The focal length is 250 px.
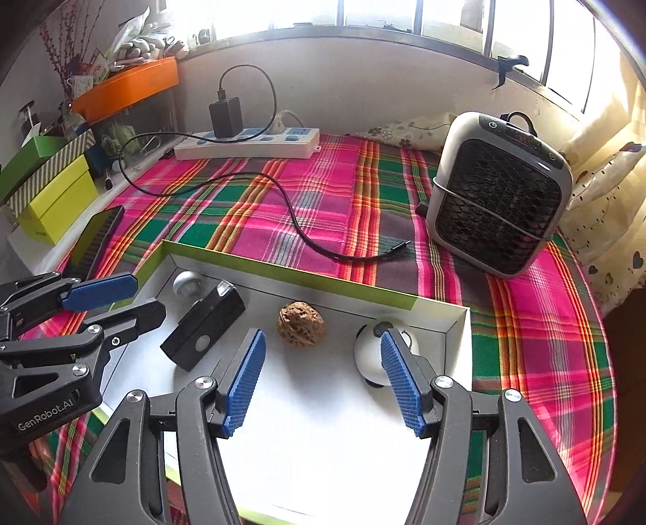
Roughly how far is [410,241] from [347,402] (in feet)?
0.490

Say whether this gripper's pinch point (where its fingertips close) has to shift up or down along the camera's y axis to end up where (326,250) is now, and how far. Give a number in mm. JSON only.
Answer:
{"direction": "up", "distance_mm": 54}

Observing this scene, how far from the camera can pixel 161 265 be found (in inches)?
7.13

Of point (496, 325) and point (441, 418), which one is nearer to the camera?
point (441, 418)

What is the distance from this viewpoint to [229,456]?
0.364 feet

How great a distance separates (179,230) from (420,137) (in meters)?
0.381

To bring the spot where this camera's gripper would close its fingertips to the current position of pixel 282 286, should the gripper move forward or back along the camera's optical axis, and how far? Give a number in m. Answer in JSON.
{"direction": "forward", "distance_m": 0.045}

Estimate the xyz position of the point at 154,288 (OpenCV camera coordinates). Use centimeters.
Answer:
(-14.2, 1.5, 17.7)

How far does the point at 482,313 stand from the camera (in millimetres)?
175

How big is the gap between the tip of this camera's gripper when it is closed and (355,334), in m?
0.043

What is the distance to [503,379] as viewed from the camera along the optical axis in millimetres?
137

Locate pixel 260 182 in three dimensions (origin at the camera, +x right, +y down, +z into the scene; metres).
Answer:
(-0.076, -0.110, 0.291)

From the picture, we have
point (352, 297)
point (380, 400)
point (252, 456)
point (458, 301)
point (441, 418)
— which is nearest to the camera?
point (441, 418)

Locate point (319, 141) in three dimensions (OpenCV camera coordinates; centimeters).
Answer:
(-0.2, -21.8, 38.1)

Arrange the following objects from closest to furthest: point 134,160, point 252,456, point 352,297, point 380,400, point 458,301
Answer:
1. point 252,456
2. point 380,400
3. point 352,297
4. point 458,301
5. point 134,160

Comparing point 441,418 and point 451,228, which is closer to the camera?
point 441,418

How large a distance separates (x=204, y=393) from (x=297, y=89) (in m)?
0.506

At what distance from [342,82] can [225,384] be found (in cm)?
48.7

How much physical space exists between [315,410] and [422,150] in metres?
0.413

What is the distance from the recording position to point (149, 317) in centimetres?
11.3

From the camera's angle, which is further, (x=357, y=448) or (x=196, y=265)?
(x=196, y=265)

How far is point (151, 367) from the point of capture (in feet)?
0.467

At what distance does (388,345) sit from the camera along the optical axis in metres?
0.107

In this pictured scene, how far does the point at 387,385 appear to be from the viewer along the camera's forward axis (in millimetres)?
139

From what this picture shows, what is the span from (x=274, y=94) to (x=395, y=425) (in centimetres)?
54.5

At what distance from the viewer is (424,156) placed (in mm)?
360

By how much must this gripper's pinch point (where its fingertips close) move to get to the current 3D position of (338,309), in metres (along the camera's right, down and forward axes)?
(0.011, -0.010, 0.045)
